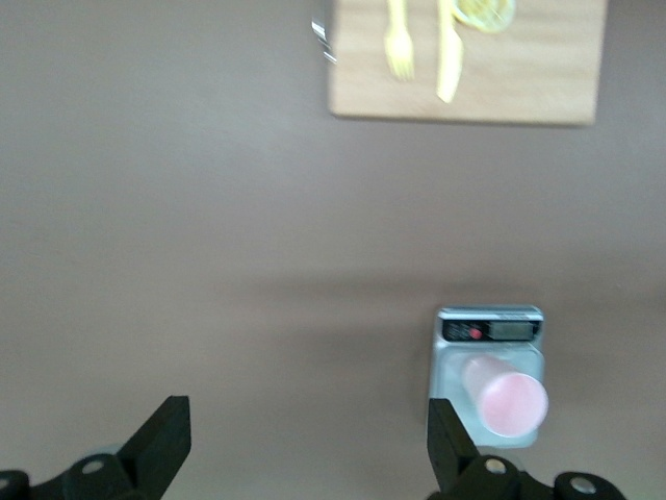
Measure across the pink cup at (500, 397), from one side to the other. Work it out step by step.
Real span: about 7.4 cm
Edge pixels: (484, 425), (517, 370)
Apparent span = sqrt((517 - 484)^2 + (425 - 370)^2) = 64 px
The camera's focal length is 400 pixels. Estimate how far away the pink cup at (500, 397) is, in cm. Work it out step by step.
Depth = focal length * real span / apparent span = 400 * 7.4 / 64 = 46.2 cm
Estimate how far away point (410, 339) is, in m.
0.55
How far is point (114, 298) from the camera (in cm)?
51.2
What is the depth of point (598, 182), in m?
0.53
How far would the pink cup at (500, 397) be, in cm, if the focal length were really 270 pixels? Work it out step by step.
Depth = focal length * real span / apparent span = 270 * 7.4 / 64 = 31.2 cm
